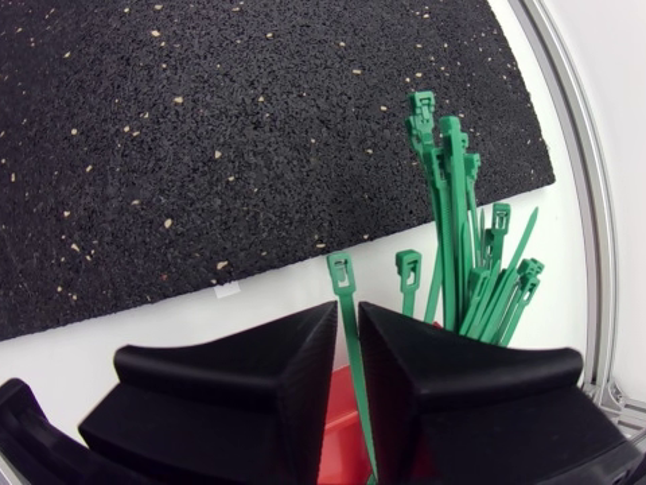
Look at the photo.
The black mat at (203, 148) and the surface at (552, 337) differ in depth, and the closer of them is the black mat at (203, 148).
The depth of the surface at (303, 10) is 17.0 centimetres.
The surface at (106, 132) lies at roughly 13.9 centimetres from the camera.
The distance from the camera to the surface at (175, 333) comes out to 16.4 centimetres.
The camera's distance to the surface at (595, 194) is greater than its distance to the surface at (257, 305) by 7.8 centimetres.
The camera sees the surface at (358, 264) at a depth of 19.4 centimetres.
